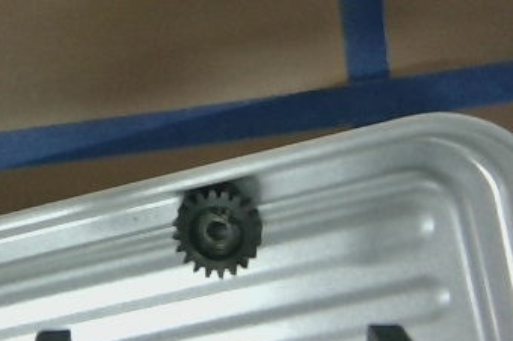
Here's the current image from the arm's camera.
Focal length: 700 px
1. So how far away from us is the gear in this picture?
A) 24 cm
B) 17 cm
B
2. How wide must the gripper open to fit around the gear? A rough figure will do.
2 cm.
